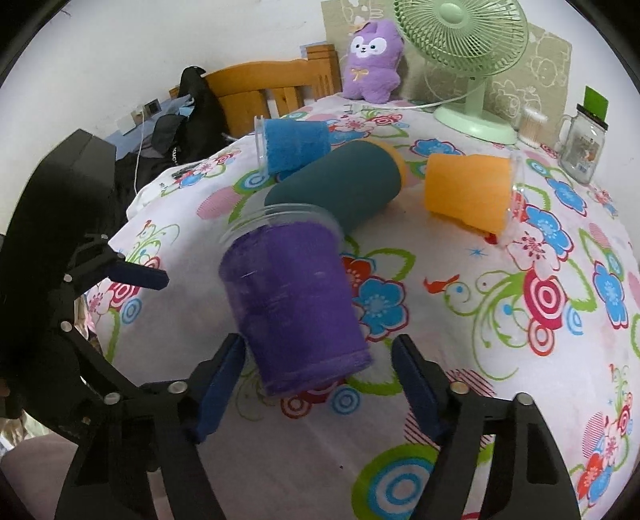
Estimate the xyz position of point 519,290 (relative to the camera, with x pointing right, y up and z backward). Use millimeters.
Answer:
(157, -13, -145)

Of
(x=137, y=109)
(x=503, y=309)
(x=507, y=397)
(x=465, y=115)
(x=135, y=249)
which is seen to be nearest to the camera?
(x=507, y=397)

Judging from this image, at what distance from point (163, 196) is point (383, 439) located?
15.44 inches

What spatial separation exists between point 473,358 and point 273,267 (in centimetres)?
13.1

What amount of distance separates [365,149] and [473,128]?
305mm

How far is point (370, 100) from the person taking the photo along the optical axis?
43.6 centimetres

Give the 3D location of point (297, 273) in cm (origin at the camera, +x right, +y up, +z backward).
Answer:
(-0.9, 0.0, -10.7)

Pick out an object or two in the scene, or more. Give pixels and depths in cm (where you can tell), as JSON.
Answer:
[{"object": "wooden chair", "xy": [260, 75], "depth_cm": 58.6}, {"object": "purple plush toy", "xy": [372, 64]}, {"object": "purple cup", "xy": [294, 308], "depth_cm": 10.4}, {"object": "glass jar", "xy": [584, 144]}, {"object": "green fan", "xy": [464, 64]}, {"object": "flowered tablecloth", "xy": [500, 332], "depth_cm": 13.0}]

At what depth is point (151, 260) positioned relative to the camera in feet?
0.727

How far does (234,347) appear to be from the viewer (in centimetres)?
10.1

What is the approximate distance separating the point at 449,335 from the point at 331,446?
0.320 ft

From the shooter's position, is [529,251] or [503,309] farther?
[529,251]

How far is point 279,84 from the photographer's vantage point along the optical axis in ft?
1.930

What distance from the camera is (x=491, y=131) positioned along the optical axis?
0.296m

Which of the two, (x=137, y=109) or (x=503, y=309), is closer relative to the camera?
(x=503, y=309)

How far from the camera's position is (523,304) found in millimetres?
138

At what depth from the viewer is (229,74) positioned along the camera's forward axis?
0.626 metres

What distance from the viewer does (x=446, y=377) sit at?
7.6 centimetres
